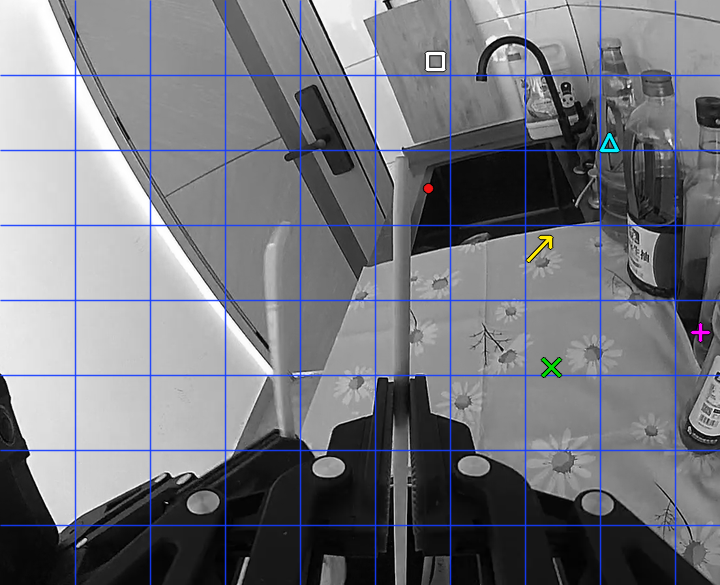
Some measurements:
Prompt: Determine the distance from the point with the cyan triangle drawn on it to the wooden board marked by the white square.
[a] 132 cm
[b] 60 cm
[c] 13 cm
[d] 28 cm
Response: [b] 60 cm

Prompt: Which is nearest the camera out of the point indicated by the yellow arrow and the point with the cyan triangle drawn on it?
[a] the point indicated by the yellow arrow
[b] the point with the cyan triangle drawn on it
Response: [b] the point with the cyan triangle drawn on it

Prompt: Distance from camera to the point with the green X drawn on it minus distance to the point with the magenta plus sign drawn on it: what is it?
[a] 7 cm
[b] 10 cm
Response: [b] 10 cm

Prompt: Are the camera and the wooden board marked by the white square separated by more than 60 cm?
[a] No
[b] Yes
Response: [b] Yes

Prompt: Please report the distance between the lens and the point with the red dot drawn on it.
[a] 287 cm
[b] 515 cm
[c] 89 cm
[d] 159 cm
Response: [c] 89 cm

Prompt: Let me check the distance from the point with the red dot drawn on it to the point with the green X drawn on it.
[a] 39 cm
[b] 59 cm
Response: [b] 59 cm

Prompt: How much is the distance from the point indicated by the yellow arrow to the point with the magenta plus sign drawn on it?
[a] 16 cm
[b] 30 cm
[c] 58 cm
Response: [b] 30 cm

